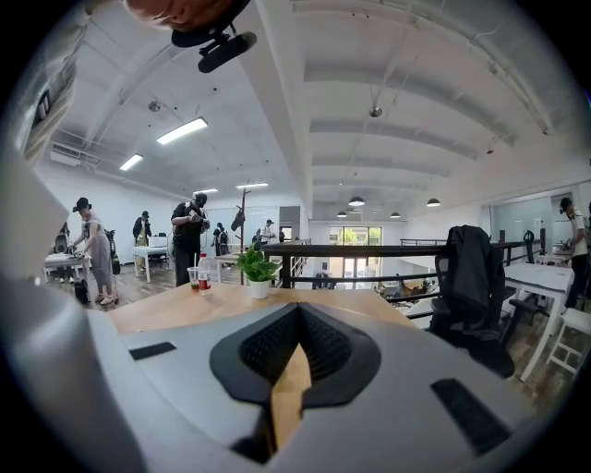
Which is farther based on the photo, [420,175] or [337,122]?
[420,175]

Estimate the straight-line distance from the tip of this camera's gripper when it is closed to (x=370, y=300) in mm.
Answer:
687

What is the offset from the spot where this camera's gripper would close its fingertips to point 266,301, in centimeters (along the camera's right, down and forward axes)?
(-14.8, 25.9, 50.5)

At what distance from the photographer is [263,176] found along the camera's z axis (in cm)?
538.5

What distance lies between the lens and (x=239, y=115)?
7.408 feet

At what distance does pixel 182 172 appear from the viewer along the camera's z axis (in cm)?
426.0

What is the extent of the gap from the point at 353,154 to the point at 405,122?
5.416 feet

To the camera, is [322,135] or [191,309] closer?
[191,309]

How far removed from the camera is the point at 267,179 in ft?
17.834

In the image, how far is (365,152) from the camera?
11.604ft

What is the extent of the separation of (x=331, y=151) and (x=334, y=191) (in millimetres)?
2318

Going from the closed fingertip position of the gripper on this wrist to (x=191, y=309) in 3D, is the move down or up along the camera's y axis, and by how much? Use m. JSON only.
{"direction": "down", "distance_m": 0.249}

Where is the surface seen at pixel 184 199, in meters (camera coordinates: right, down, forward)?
(-5.084, -1.601, 5.046)

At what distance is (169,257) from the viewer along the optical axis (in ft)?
11.931

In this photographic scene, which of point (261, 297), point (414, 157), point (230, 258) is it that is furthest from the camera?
point (414, 157)

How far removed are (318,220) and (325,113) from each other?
468.5 centimetres

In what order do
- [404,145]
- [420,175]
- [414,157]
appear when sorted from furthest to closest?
1. [420,175]
2. [414,157]
3. [404,145]

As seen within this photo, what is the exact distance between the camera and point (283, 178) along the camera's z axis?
5.434 m

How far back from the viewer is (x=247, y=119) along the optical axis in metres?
2.424

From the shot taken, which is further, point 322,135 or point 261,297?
point 322,135

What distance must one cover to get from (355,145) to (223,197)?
536.0 centimetres

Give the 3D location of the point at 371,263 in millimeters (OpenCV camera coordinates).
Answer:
(4105, 1618, 7351)

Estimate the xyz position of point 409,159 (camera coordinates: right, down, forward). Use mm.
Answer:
(3474, -2400, 3412)

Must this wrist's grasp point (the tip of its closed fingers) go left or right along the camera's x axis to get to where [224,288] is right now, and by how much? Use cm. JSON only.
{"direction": "left", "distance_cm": 41.9}

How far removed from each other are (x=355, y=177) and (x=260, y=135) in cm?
364.5

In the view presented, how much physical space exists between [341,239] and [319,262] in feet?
5.424

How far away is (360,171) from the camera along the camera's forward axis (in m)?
4.406
